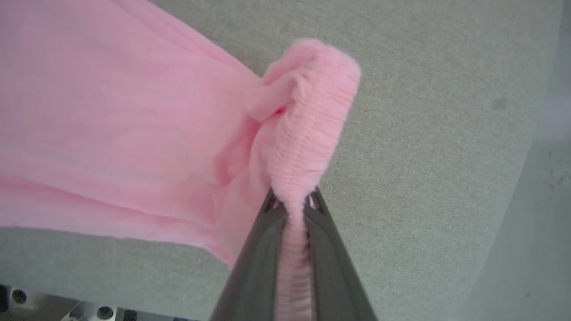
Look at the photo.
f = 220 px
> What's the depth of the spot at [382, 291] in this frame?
I'd estimate 199 millimetres.
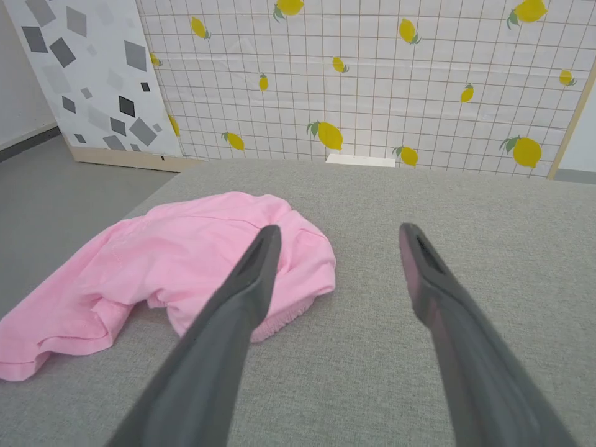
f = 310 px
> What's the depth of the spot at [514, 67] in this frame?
I'd estimate 685 millimetres.
